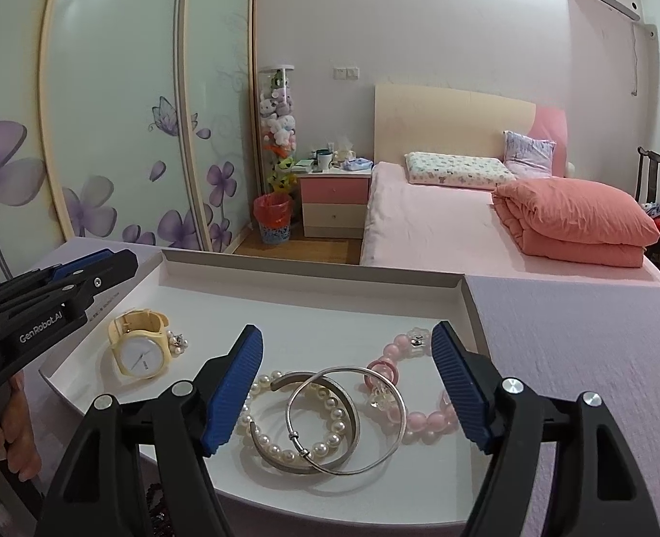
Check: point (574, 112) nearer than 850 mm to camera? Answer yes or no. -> No
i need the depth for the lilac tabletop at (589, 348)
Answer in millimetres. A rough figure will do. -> About 189 mm
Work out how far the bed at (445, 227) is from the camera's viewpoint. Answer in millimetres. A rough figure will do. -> About 1107 mm
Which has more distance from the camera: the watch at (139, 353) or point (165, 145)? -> Point (165, 145)
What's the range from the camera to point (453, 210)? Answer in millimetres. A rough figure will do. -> About 1242 mm
